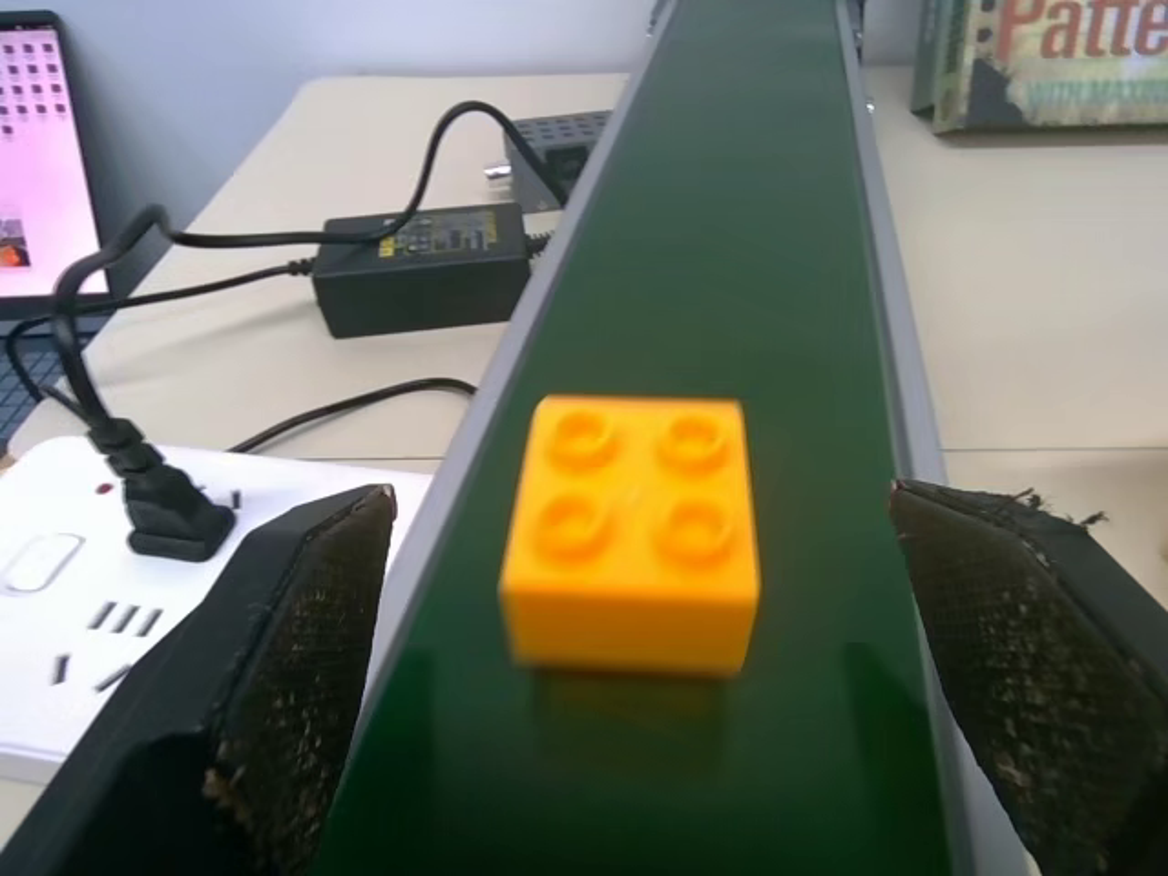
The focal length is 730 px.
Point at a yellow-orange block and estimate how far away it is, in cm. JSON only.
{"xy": [630, 530], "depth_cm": 9.8}
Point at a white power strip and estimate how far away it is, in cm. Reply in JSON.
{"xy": [75, 603], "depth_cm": 18.7}
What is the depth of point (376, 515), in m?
0.095
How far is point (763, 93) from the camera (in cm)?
29.7
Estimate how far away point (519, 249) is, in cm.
30.4
